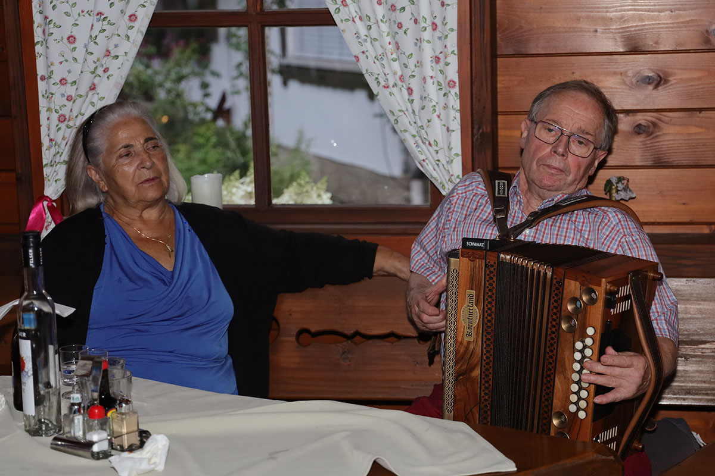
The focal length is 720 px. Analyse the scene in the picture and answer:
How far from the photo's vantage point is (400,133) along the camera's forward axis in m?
2.55

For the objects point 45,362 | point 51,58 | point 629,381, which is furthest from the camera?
point 51,58

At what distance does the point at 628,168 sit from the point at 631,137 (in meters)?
0.11

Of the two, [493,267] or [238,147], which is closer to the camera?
[493,267]

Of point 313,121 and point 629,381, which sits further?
point 313,121

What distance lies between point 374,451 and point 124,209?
130 cm

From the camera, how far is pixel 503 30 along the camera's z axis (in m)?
2.49

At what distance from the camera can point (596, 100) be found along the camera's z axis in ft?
6.30

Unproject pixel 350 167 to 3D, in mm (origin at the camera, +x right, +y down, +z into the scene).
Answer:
(-29, -277, 2816)

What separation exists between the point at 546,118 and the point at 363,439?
112cm

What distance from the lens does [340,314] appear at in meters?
2.26

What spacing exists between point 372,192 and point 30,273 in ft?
5.62

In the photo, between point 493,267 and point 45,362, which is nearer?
point 45,362

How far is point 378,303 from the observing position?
2.24m

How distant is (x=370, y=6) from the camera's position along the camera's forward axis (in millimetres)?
2488

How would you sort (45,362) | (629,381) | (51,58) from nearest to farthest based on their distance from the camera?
(45,362) < (629,381) < (51,58)

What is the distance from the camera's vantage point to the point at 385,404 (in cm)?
255

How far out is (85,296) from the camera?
1.98 m

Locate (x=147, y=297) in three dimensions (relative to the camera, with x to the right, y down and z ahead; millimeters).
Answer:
(-583, 166, 1995)

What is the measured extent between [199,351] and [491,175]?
3.12ft

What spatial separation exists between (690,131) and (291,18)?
1478mm

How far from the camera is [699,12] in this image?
2.40 metres

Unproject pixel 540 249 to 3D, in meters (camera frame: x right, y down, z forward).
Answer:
(0.42, 0.03, 1.64)
